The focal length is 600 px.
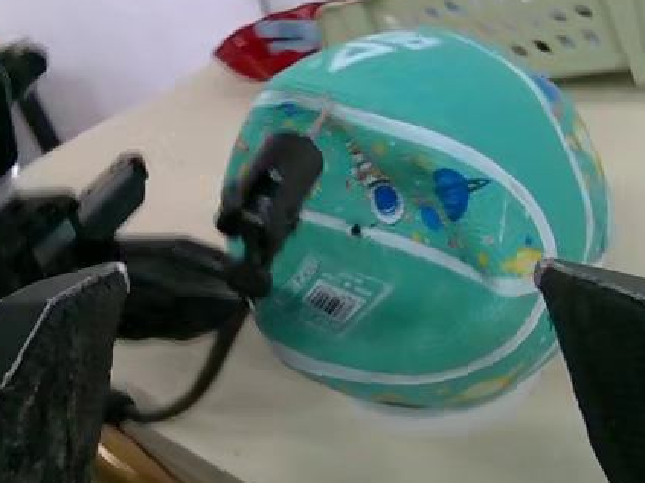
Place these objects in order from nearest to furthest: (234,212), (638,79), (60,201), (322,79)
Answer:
(234,212)
(60,201)
(322,79)
(638,79)

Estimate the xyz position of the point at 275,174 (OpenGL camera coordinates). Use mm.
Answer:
(-13, 18, -157)

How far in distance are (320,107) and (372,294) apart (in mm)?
78

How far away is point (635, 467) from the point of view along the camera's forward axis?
0.08m

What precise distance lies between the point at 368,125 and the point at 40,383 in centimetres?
17.7

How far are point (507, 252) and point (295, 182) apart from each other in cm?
8.5

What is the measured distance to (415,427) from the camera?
11.00 inches

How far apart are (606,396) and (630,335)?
0.037ft

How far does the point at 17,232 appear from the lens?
19.5cm

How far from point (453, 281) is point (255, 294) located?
7.8 cm

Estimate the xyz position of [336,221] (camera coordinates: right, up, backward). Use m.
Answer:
(0.006, 0.009, -0.264)

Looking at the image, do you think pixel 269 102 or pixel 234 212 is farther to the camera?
pixel 269 102

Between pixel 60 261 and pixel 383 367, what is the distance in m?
0.12

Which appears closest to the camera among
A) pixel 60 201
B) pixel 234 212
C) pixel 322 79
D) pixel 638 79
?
pixel 234 212

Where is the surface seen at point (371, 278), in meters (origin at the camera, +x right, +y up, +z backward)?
(0.020, -0.015, -0.246)

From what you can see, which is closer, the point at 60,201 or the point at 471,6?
the point at 60,201

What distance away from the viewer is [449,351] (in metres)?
0.22

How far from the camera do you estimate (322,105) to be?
0.792 ft

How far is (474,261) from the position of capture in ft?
0.69

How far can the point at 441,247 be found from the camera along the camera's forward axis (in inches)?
8.79

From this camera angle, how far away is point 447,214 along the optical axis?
21.4 cm

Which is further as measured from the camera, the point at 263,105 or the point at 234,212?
the point at 263,105

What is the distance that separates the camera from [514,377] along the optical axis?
0.23 m
